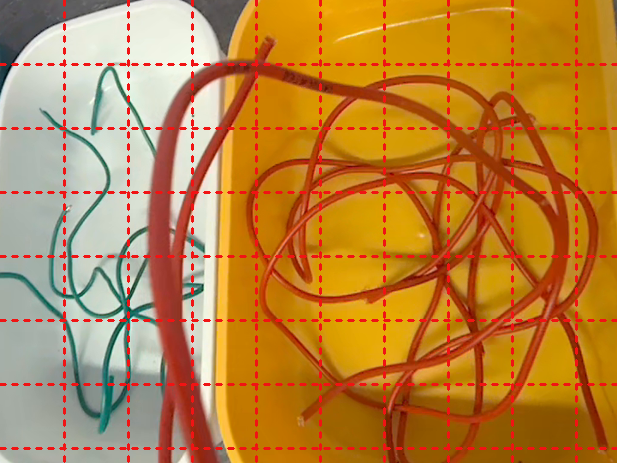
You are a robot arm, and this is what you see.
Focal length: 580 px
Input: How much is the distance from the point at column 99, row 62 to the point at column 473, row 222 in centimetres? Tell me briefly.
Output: Looks like 24.6 centimetres.
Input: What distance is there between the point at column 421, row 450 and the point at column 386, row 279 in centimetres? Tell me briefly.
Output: Around 7.7 centimetres.
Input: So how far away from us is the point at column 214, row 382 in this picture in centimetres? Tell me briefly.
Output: Maybe 26.7 centimetres.
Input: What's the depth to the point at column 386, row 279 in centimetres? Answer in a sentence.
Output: It's 30.7 centimetres away.
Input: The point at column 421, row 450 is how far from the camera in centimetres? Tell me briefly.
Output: Approximately 29.1 centimetres.
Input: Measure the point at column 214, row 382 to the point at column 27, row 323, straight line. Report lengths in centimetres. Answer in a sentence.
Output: I'd say 15.9 centimetres.
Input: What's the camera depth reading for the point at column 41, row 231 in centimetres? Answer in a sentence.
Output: The camera is 36.3 centimetres from the point at column 41, row 231.
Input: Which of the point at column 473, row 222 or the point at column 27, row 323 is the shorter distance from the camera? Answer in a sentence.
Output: The point at column 473, row 222 is in front.
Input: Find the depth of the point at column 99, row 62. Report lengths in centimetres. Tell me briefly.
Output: Estimated at 35.7 centimetres.
